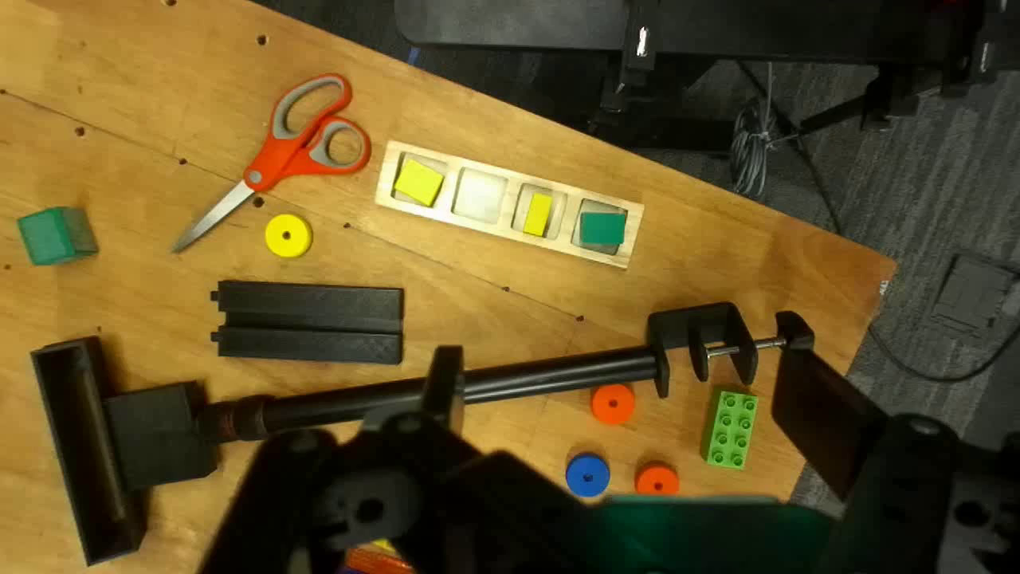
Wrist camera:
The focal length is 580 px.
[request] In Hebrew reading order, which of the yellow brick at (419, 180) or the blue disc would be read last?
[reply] The yellow brick.
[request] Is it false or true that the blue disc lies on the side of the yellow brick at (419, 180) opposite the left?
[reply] True.
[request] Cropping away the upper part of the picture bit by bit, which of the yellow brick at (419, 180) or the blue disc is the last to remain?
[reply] The blue disc.
